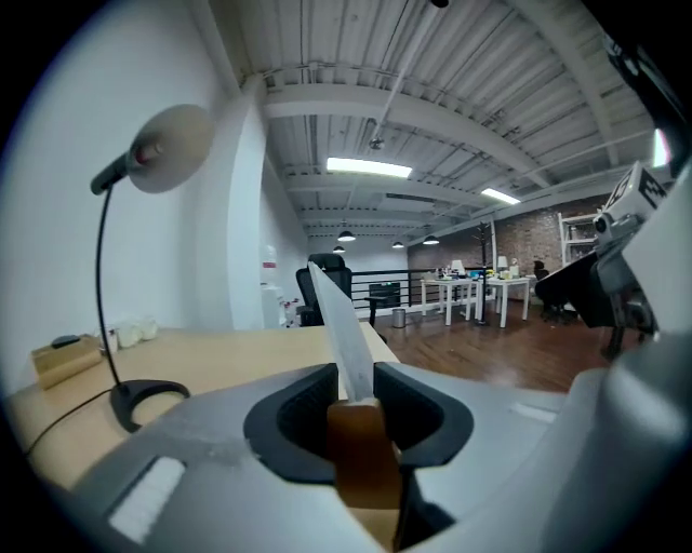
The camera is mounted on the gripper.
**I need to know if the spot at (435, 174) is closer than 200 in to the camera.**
yes

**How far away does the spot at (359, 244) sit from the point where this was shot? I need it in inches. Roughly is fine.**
~183 in

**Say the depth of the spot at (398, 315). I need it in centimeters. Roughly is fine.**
~268 cm

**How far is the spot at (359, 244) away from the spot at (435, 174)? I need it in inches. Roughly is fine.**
~104 in

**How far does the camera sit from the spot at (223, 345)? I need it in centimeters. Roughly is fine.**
~44 cm

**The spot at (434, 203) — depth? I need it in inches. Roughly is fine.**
~144 in

